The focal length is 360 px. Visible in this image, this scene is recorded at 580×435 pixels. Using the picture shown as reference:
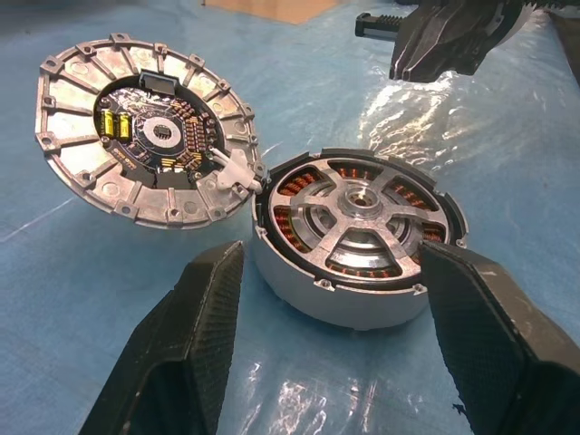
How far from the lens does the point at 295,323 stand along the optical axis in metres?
0.152

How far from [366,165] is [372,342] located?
0.090 metres

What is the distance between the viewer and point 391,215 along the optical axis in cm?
15.7

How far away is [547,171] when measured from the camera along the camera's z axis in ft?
0.838

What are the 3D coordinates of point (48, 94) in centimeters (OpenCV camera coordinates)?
(-9.0, -4.6, 12.6)

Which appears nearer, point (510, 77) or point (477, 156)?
point (477, 156)

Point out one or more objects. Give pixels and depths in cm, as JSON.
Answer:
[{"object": "rotor", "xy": [356, 214], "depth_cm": 15.4}]

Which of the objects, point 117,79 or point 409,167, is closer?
point 117,79

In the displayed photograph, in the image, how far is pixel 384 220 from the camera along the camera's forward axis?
154 mm

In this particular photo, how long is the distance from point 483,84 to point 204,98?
12.57 inches

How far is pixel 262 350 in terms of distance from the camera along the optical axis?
141mm

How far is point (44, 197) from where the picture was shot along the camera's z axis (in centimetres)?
19.3

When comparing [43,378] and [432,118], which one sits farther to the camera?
[432,118]

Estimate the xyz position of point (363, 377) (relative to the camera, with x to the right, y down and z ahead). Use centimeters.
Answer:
(2.6, 6.1, 13.6)

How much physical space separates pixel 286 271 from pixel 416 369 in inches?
2.57

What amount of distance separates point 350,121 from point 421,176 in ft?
0.388

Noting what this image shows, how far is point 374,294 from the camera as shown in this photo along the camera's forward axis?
124 millimetres

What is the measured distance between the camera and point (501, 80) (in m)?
0.378
